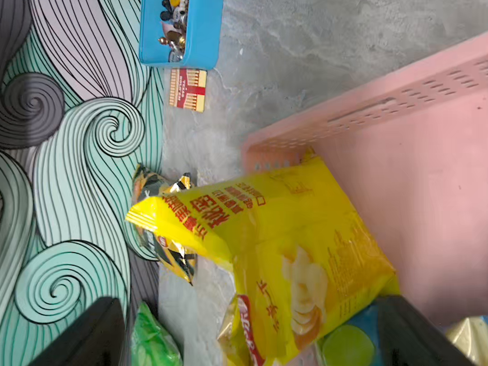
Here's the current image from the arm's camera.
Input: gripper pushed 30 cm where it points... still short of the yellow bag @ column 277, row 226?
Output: No.
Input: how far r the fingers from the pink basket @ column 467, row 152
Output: 23.8 cm.
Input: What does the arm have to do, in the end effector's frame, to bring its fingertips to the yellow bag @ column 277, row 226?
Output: 2.0 cm right, then 6.7 cm down, then 11.1 cm forward.
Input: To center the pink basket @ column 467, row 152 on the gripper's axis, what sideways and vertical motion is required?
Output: 17.8 cm right, then 3.3 cm down.
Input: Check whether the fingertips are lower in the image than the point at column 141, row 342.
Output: No.
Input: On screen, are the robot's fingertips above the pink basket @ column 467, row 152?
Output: No.
